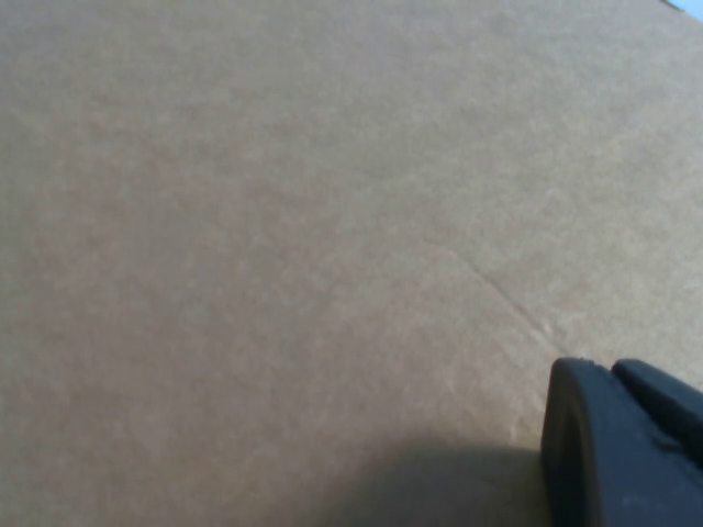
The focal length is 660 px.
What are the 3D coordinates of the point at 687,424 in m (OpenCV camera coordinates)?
(0.047, 0.021, 0.092)

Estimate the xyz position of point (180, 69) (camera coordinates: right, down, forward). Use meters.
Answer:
(-0.045, -0.056, 0.184)

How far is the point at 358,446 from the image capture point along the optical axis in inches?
4.90

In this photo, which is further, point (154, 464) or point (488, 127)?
point (488, 127)

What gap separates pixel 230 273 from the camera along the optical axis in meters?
0.144

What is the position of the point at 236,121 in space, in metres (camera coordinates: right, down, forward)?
(-0.028, -0.040, 0.175)

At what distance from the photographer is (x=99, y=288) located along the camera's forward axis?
13.8 cm

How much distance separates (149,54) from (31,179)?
5.5 centimetres

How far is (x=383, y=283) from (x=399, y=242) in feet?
0.044

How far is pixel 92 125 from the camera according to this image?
0.166 m

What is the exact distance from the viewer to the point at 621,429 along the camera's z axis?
0.091 metres

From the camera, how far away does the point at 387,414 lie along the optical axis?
0.424 ft

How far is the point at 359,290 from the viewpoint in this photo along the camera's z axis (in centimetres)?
14.7

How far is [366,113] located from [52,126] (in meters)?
0.081

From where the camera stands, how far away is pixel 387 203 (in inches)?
6.48

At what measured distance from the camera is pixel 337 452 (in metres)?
0.123

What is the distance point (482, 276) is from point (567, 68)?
9.8cm

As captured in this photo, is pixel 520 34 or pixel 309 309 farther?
pixel 520 34

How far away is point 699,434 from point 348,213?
0.302ft

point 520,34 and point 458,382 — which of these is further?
point 520,34

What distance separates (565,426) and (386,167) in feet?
0.288
